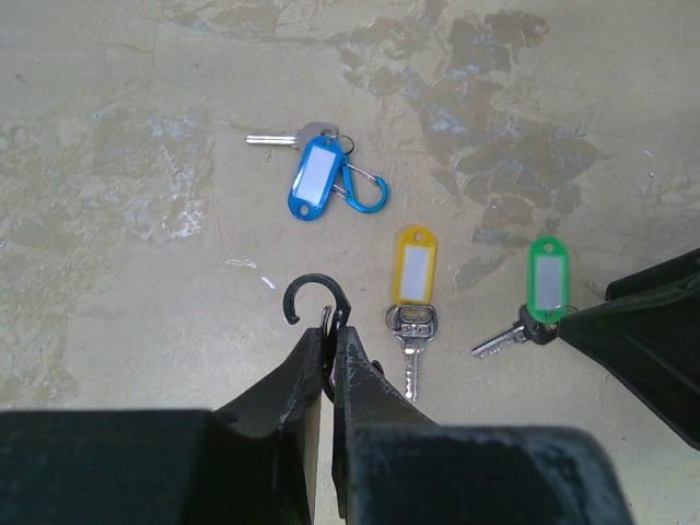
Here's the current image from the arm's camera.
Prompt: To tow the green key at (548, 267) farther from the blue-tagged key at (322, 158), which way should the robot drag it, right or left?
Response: right

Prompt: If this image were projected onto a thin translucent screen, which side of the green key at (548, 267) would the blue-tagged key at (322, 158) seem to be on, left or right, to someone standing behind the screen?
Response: right

